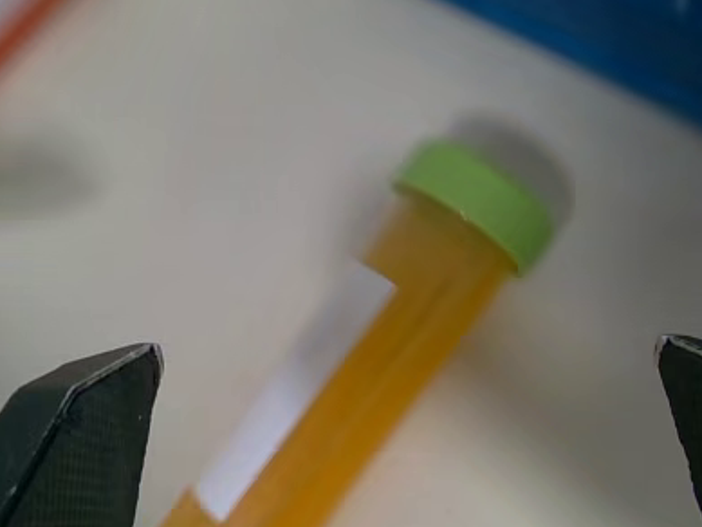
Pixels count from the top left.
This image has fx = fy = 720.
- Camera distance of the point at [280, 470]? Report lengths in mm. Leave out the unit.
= 133
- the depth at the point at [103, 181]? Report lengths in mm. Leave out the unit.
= 194
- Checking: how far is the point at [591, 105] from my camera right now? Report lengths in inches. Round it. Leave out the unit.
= 6
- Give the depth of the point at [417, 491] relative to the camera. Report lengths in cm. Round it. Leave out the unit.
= 15
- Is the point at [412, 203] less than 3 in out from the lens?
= no
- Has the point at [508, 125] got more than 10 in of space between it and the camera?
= no
